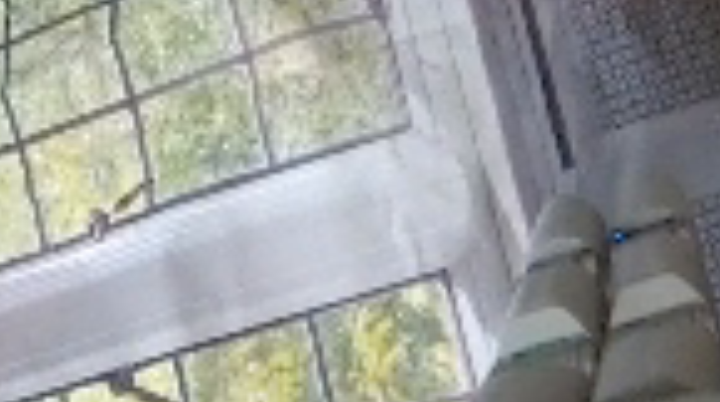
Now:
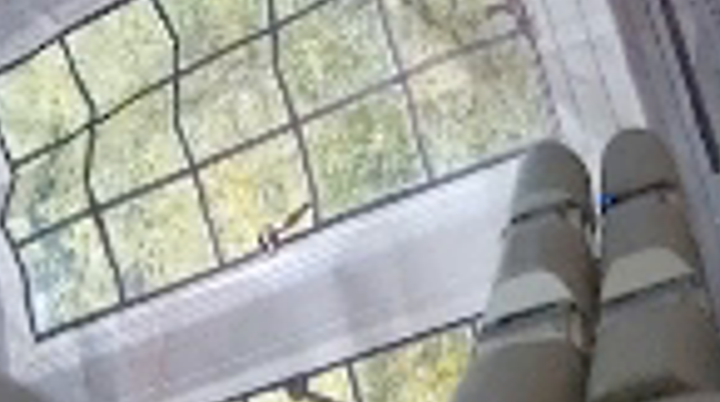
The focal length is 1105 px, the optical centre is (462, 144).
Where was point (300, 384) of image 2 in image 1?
[123, 378]
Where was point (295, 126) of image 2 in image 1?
[132, 103]
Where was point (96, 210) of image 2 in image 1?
out of view
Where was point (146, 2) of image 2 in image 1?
out of view
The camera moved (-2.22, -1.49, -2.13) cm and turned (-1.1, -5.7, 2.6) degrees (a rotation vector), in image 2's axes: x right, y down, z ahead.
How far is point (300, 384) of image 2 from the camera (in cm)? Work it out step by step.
In image 1: (123, 378)
Lens distortion: small, but non-square pixels can throw off triangulation
Depth by eye: about 58.6 cm
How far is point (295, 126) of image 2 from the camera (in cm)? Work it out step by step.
In image 1: (132, 103)
Lens distortion: small
With the camera's turn undone = (132, 103) rotated by (1.1, 5.7, -2.6) degrees = (246, 95)
Disparity in x = 246 - 295 = -49 px
Pixels from centre = 246 - 462 = -216 px
Depth = (focal length * move right - pixels from centre * move ahead) / disparity = (1105 * (-2.22) - (-216) * (-2.13)) / (-49) = (-2453.1 - 460.08) / (-49) = -2913.18 / (-49) = 59.5 cm
